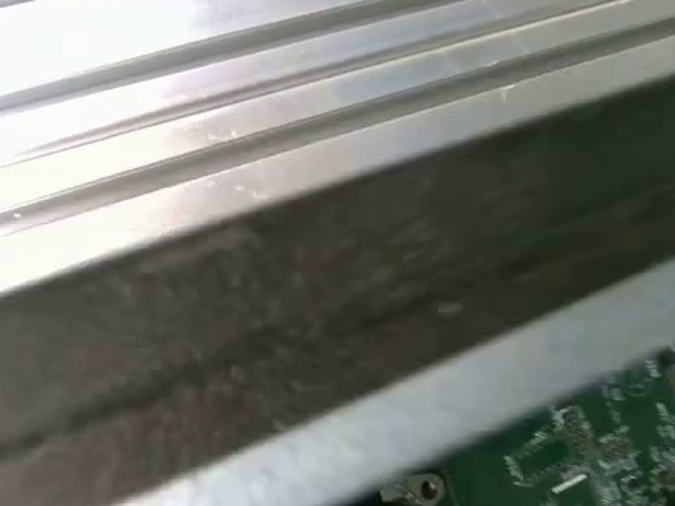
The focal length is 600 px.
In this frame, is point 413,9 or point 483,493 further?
point 413,9

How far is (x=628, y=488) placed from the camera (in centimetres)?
20.7

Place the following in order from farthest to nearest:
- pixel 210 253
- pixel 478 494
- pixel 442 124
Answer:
pixel 442 124, pixel 478 494, pixel 210 253

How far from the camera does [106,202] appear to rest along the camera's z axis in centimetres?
20.3

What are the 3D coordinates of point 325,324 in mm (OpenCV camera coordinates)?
(-1, 4, 37)

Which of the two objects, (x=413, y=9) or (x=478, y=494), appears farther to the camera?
(x=413, y=9)

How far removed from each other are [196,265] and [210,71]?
0.199 metres

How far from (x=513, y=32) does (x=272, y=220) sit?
9.72 inches

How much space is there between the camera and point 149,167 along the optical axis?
20.8cm

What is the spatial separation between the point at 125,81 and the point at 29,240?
6.5 centimetres

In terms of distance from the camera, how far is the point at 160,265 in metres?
0.035

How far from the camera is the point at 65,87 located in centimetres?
20.4

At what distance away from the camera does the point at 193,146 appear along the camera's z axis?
0.213 metres

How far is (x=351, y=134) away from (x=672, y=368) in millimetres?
151

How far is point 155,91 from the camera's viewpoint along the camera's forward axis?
0.696ft

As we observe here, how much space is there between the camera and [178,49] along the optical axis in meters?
0.216

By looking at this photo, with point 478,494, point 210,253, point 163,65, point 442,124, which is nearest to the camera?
point 210,253

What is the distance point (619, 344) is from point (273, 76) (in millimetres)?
200

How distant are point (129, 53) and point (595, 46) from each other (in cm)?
19.4

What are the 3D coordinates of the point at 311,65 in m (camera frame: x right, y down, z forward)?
(-0.010, -0.072, 0.228)

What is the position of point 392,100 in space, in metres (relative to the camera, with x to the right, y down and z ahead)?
(0.021, -0.060, 0.234)

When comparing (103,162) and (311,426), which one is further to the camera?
(103,162)

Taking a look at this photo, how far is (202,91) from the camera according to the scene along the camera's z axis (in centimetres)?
21.7
